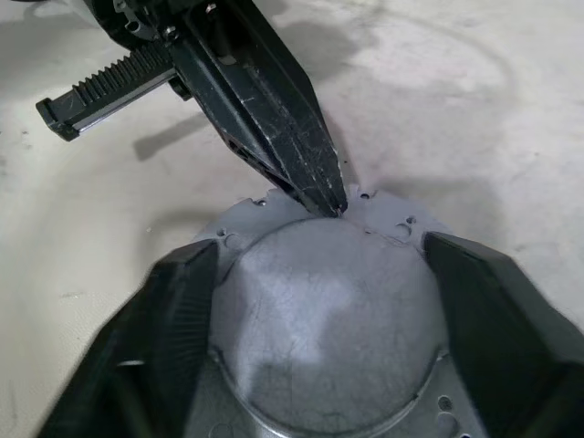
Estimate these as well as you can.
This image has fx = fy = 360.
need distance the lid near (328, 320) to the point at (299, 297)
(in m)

0.01m

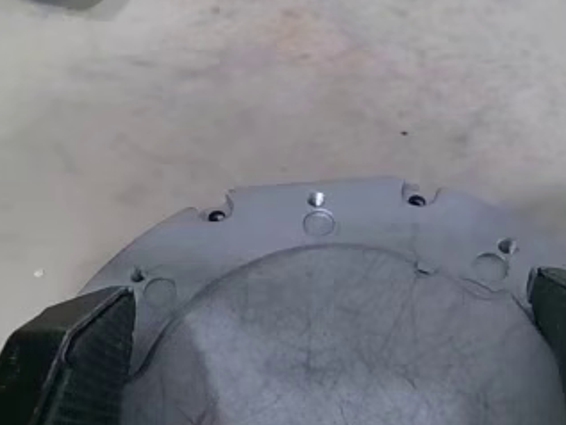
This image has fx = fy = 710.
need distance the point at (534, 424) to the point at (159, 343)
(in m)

0.05m

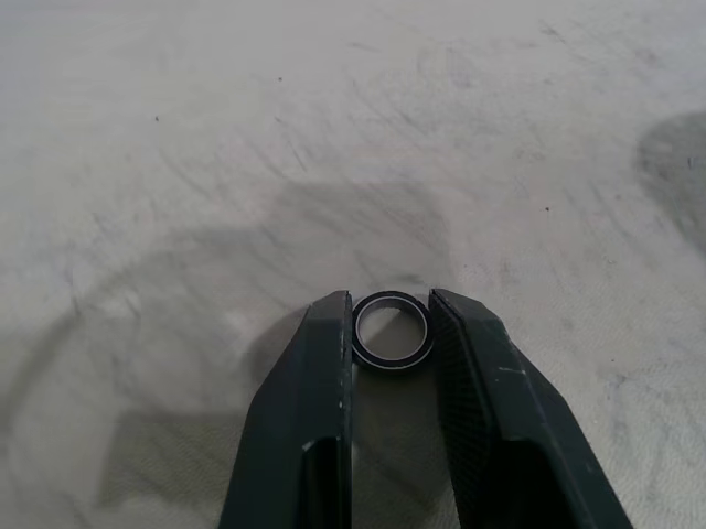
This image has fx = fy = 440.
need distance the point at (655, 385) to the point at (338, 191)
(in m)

0.09m

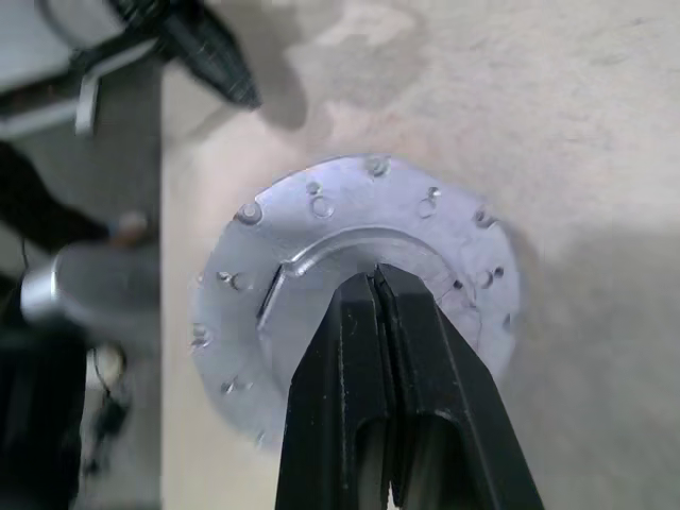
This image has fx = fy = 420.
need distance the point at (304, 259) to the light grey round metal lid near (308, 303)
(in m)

0.01m

